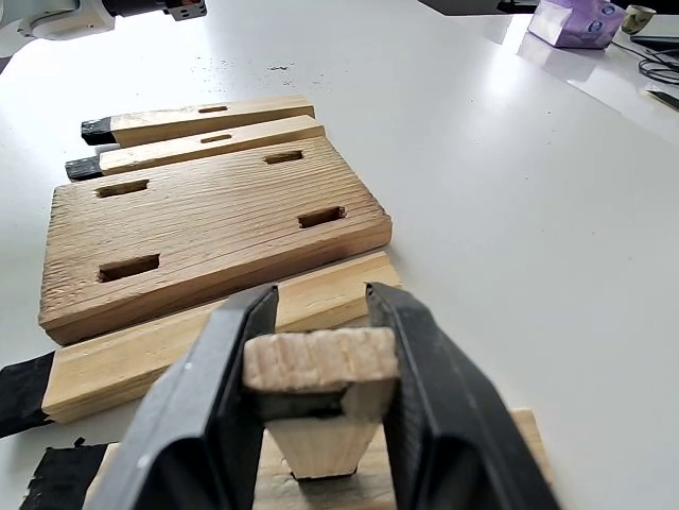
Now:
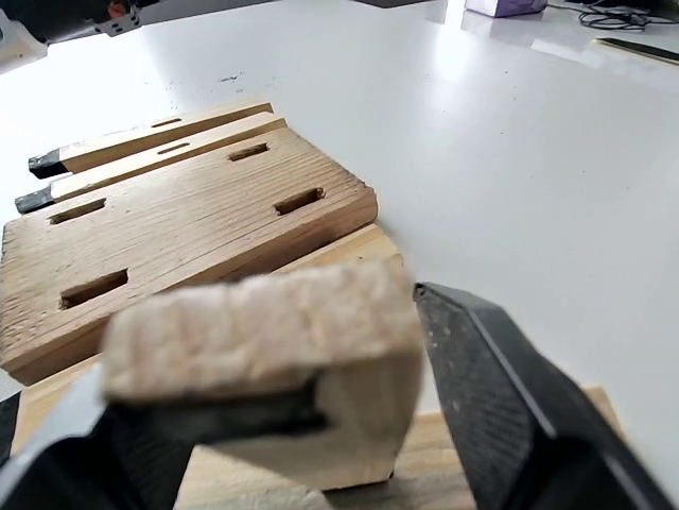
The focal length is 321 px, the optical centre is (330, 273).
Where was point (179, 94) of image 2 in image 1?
[229, 76]
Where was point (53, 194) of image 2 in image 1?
[101, 166]
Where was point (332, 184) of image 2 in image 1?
[354, 205]
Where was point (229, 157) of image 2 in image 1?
[265, 159]
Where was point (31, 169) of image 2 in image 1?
[83, 134]
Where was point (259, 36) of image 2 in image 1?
[315, 26]
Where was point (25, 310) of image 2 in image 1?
[67, 277]
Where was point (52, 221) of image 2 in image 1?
[98, 194]
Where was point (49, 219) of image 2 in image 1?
[96, 191]
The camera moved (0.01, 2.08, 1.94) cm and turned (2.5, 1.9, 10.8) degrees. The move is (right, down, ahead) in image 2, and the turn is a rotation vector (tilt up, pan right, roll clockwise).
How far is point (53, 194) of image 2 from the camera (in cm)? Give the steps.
Match in image 1: (101, 166)
Lens distortion: small
Without the rotation = (101, 166) rotated by (-2.5, -1.9, -10.8) degrees = (72, 225)
Parallax in y = 225 - 194 = 31 px
Pixels from centre = 225 - 273 = -48 px
Depth = (focal length · move down - pixels from centre · move ahead) / parallax = (321 · 2.08 - (-48) · 1.94) / 31 = (667.68 - (-93.12)) / 31 = 760.8 / 31 = 24.5 cm
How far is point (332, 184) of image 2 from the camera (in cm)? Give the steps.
Match in image 1: (354, 205)
Lens distortion: small
Without the rotation = (354, 205) rotated by (-2.5, -1.9, -10.8) degrees = (332, 217)
Parallax in y = 217 - 184 = 33 px
Pixels from centre = 217 - 273 = -56 px
Depth = (focal length · move down - pixels from centre · move ahead) / parallax = (321 · 2.08 - (-56) · 1.94) / 33 = (667.68 - (-108.64)) / 33 = 776.32 / 33 = 23.5 cm
